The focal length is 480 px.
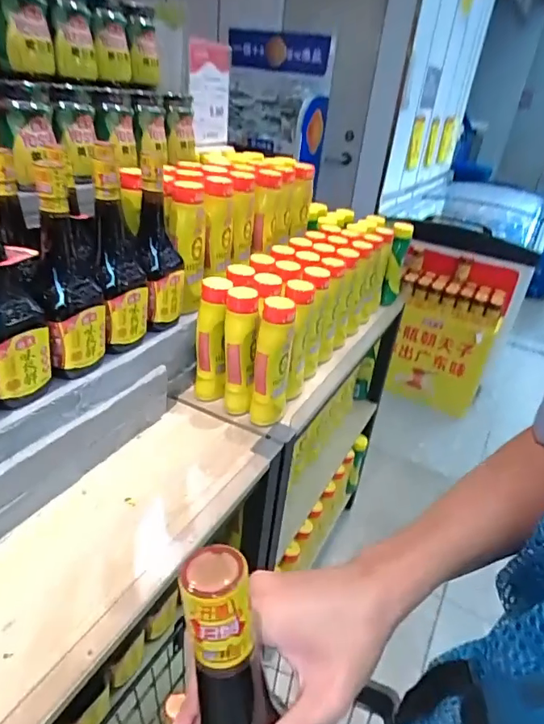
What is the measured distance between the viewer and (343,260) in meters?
0.994

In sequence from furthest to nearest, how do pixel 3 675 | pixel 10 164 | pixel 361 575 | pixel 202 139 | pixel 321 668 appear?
1. pixel 202 139
2. pixel 10 164
3. pixel 3 675
4. pixel 361 575
5. pixel 321 668

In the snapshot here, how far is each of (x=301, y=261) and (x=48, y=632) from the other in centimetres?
73.2

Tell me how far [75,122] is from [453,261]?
1.973 metres

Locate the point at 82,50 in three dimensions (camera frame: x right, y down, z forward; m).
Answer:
(-0.324, -0.533, 0.817)

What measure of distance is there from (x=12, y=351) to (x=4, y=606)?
0.279m

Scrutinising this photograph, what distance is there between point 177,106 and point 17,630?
3.055 ft

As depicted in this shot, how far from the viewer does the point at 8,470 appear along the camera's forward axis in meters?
0.565

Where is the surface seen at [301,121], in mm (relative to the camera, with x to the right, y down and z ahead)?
(143, -1167, 2314)

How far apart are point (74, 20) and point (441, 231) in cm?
188.9

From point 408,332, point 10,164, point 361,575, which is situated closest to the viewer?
point 361,575

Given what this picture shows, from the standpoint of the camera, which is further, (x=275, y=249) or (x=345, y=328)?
(x=345, y=328)

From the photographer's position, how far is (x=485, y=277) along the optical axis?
7.444ft

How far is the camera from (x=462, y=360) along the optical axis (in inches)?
90.32

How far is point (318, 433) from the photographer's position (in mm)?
1246

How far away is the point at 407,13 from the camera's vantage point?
7.102 feet

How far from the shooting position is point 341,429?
144.2 centimetres

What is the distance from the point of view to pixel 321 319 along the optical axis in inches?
37.92

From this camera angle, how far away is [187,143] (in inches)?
39.76

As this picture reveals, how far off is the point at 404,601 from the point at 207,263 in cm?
71.6

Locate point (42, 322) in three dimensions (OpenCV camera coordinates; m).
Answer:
(-0.277, -0.048, 0.577)

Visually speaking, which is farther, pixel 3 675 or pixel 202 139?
pixel 202 139

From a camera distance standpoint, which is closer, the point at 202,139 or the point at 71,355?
the point at 71,355
